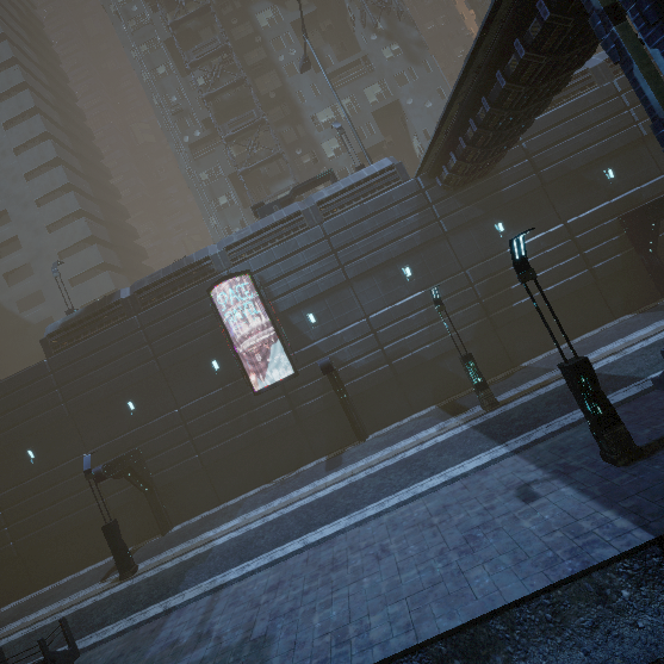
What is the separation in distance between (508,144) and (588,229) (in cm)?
754

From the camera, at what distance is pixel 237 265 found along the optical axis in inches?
858

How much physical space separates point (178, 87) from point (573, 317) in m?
40.2

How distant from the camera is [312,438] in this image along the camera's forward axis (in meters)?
21.5

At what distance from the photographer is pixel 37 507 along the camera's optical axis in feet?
70.0

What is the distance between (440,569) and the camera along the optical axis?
27.2 ft

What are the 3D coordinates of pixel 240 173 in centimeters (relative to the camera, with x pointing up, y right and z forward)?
(1427, -830, 3360)

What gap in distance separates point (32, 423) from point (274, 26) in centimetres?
4065

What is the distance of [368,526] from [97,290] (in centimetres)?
3592

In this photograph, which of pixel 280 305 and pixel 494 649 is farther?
pixel 280 305

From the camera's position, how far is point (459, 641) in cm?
664

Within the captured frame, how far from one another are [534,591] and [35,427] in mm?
25546

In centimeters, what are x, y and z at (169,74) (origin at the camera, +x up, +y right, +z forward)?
(2598, -1639, 3714)

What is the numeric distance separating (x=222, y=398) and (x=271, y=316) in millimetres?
5456

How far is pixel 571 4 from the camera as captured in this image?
10.1 metres

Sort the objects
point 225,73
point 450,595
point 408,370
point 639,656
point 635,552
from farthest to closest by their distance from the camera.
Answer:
point 225,73 > point 408,370 > point 450,595 > point 635,552 > point 639,656

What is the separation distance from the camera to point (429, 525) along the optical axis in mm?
10077

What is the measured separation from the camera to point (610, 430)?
897cm

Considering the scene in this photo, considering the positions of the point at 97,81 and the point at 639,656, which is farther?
the point at 97,81

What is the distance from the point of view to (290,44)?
3709 centimetres

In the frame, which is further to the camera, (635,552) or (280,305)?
(280,305)

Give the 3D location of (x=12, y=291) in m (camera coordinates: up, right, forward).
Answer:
(4.06, -31.86, 36.27)

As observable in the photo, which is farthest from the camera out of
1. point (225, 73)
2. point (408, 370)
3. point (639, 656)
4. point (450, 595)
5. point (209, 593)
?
point (225, 73)
